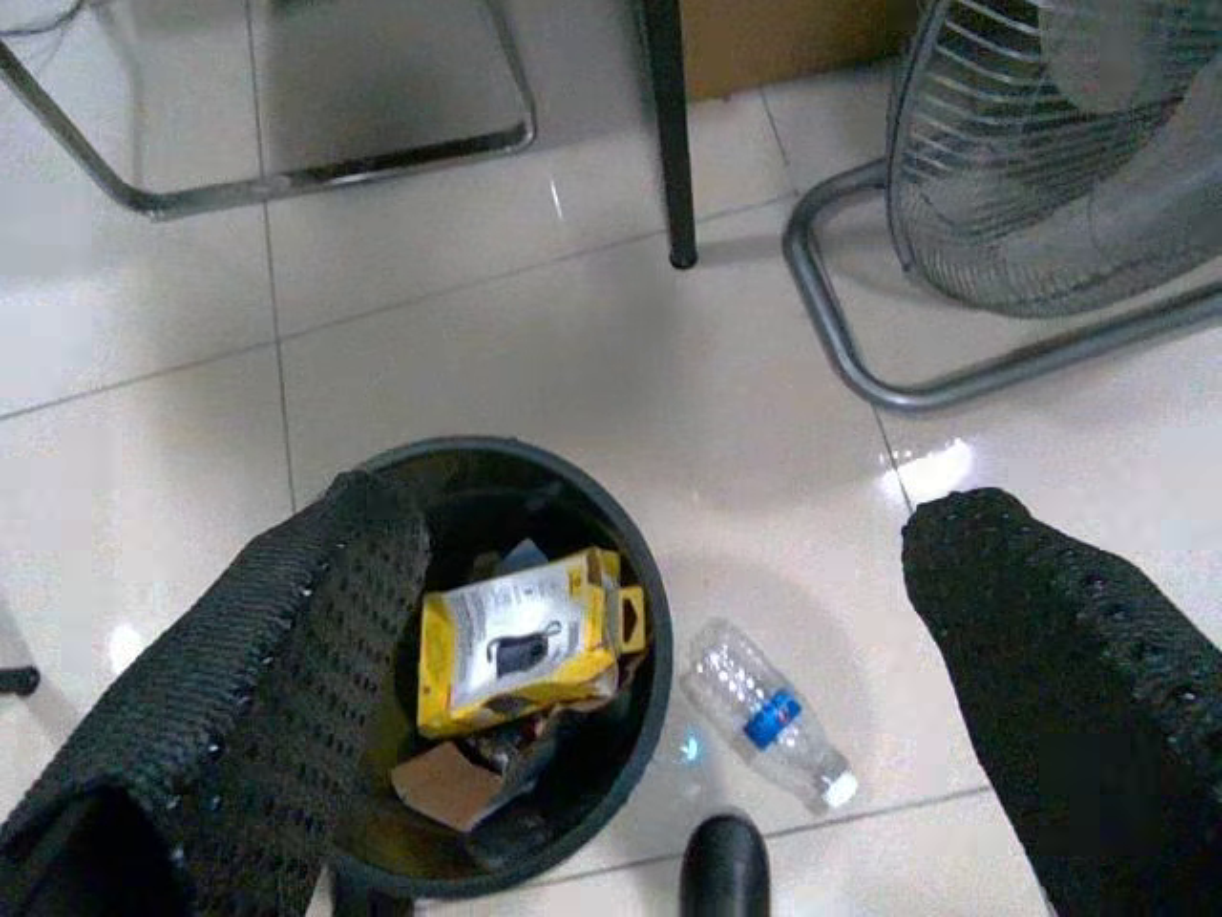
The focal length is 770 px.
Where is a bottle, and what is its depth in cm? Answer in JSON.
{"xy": [770, 725], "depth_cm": 60.9}
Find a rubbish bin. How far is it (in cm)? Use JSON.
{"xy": [396, 841], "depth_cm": 44.2}
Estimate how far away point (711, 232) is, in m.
0.75
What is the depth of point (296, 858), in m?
0.07
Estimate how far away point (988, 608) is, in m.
0.08
